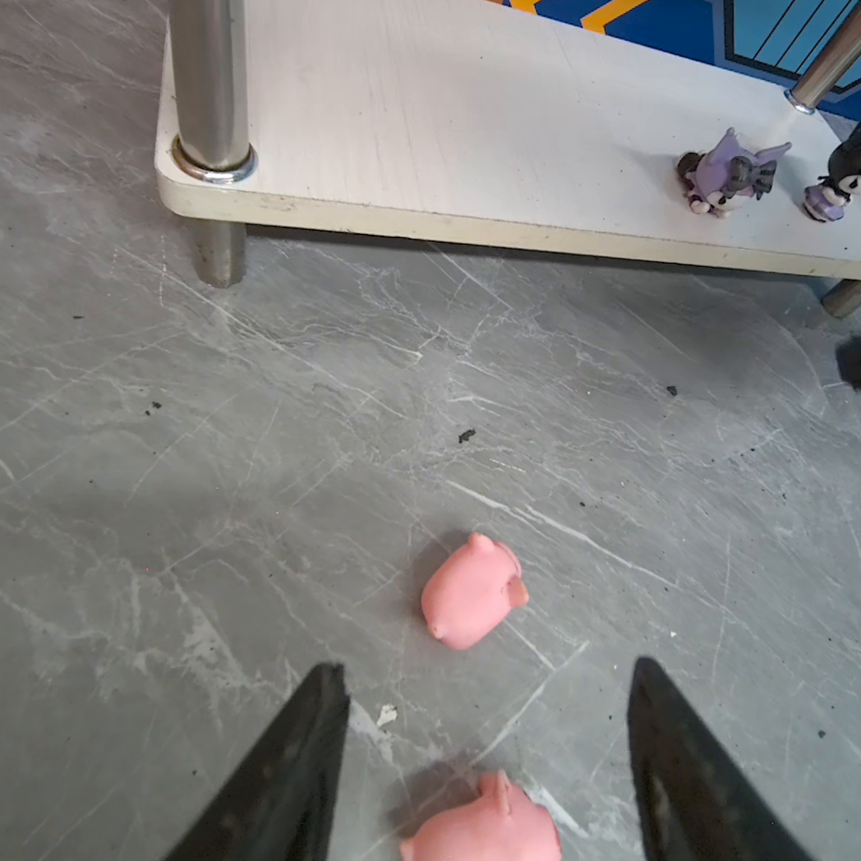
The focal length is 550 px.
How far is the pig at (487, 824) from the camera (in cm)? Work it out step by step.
Real size ≈ 4.4 cm
Opposite edges: (420, 824), (555, 824)
Size in pixels = 555 − 420 = 135 px
Distance = focal length × real size / size in pixels = 550 × 4.4 / 135 = 17.9 cm
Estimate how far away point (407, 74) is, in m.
0.298
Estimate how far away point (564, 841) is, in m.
0.203
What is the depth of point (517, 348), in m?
0.314
